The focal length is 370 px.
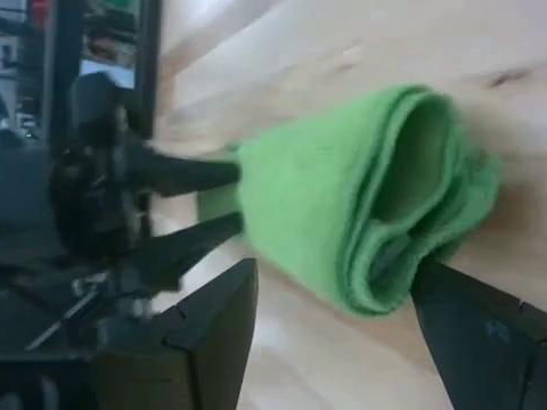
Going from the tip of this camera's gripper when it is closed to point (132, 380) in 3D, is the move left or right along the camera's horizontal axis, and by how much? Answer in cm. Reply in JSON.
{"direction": "left", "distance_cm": 3.4}

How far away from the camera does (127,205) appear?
0.749ft

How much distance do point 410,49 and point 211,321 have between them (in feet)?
0.453

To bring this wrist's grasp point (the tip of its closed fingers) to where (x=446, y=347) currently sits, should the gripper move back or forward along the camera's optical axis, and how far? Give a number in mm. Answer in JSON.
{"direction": "back", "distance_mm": 25}

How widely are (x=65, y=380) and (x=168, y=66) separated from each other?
20.85 inches

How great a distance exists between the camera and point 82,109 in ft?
0.749

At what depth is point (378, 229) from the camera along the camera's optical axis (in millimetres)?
105

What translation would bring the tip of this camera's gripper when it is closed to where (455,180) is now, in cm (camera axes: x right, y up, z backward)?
(3.7, 2.6, 0.0)

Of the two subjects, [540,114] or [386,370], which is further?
[386,370]

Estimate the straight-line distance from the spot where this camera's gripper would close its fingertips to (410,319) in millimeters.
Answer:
59

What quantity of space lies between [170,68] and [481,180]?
46.9cm

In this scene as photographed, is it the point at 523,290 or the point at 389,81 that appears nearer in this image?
the point at 523,290

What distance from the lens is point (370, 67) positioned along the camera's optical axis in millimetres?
171

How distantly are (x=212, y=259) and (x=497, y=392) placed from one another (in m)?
0.284

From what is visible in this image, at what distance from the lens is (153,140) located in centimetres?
56.0

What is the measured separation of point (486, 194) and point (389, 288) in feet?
0.135

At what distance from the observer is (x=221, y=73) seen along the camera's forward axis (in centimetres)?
33.7

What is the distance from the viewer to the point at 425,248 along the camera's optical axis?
0.106 metres

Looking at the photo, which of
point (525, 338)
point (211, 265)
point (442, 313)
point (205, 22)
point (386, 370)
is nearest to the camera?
point (525, 338)

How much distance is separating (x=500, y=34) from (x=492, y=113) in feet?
0.086

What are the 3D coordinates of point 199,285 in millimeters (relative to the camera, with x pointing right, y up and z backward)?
(-70, -77, -360)

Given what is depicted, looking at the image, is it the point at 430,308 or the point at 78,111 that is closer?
the point at 430,308

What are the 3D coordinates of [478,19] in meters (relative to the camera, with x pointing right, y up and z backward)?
(0.072, 0.065, -0.125)

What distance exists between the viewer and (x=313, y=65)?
0.212 m

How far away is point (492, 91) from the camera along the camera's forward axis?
12.0 centimetres

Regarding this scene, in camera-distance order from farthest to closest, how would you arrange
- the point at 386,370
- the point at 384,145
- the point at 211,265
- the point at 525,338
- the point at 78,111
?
1. the point at 211,265
2. the point at 78,111
3. the point at 386,370
4. the point at 384,145
5. the point at 525,338

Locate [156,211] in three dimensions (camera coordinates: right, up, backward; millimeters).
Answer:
(-161, -9, -527)
